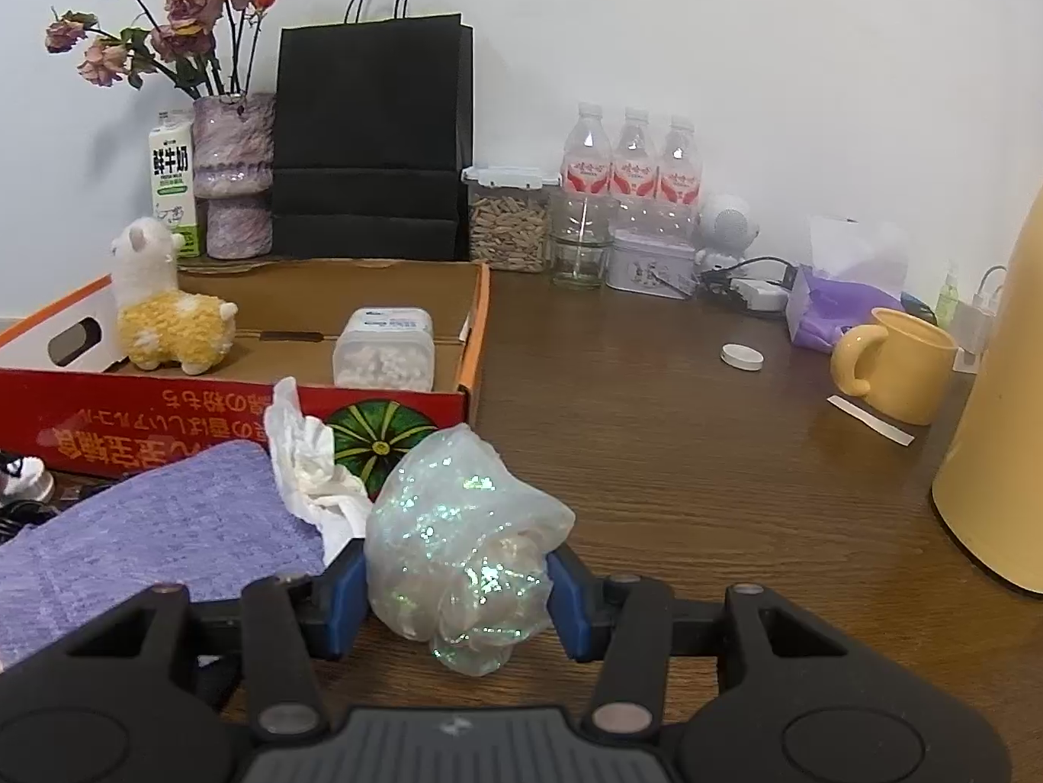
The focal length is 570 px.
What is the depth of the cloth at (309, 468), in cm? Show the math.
Real size ≈ 2.6 cm
Edge pixels: (277, 487), (334, 455)
Apparent size = √((334 − 277)² + (487 − 455)²) = 65 px
Depth = focal length × real size / apparent size = 570 × 2.6 / 65 = 22.8 cm
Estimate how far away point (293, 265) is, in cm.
44.6
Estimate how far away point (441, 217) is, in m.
0.669
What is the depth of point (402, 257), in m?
0.698
